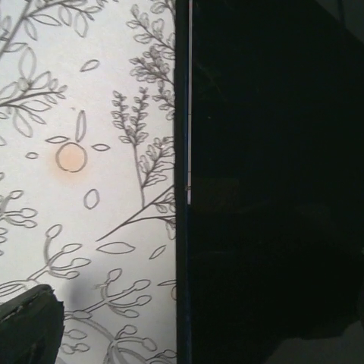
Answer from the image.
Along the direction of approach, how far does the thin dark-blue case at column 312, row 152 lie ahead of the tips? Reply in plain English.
For the fingertips to be even with the thin dark-blue case at column 312, row 152, the arm must advance 2.4 centimetres.

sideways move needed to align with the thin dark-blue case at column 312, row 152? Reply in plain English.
The left/right displacement of the thin dark-blue case at column 312, row 152 relative to the tool tip is 2.9 centimetres right.

